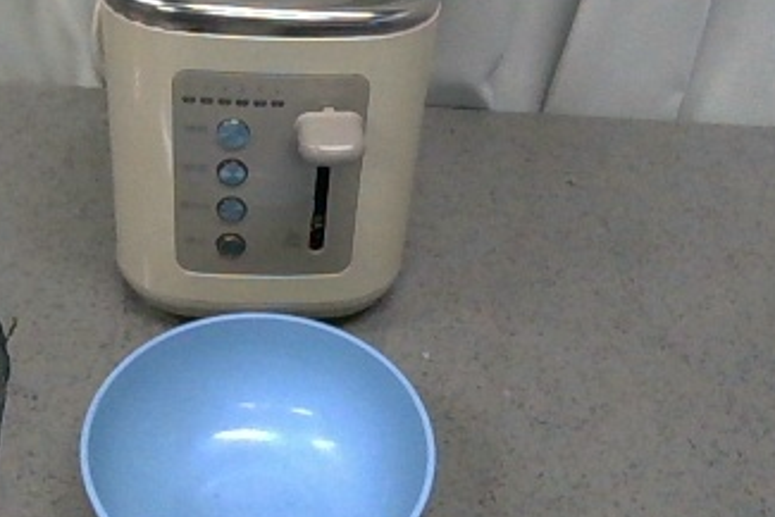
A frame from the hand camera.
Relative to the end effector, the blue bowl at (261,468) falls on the left.
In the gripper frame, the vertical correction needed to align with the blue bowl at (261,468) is 0.253 metres down.
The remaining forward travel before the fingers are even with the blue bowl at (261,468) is 0.220 metres.
